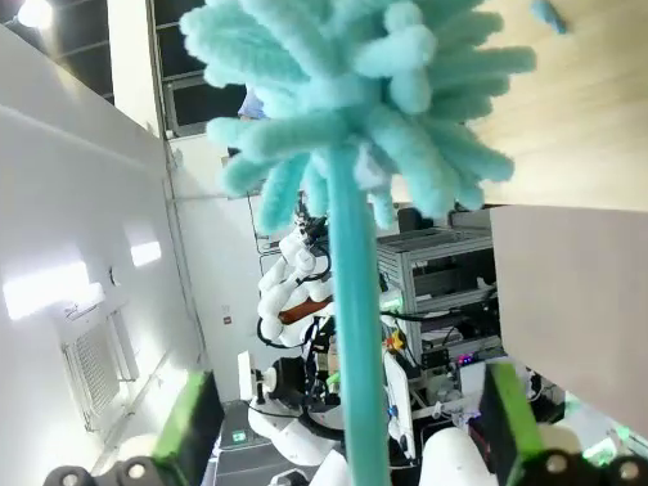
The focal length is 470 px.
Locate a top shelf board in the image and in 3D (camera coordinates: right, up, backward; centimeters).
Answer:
[639,97], at (12.0, 5.7, -14.2)

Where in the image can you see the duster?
(356,58)

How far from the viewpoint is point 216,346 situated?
20.319ft

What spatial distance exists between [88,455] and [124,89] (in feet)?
13.922

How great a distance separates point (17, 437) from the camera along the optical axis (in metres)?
1.722

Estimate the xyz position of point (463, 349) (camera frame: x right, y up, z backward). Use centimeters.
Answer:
(75.7, -57.2, -239.3)

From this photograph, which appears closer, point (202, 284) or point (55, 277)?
point (55, 277)

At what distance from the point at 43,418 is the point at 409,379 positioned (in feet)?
6.495

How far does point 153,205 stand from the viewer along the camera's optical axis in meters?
5.134

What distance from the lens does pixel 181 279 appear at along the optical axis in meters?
5.813

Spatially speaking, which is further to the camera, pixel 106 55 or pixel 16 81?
pixel 106 55

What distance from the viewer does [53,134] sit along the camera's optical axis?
9.267 feet

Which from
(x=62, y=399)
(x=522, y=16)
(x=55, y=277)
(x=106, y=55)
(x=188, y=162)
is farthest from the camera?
(x=188, y=162)

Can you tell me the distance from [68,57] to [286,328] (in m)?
4.630

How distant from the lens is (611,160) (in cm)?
16.7

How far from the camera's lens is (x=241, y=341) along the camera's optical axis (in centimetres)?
623.9

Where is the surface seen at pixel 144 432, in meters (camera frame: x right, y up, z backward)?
(-1.375, -1.435, -3.155)

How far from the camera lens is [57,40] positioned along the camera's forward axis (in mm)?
4597

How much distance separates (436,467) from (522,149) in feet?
2.533
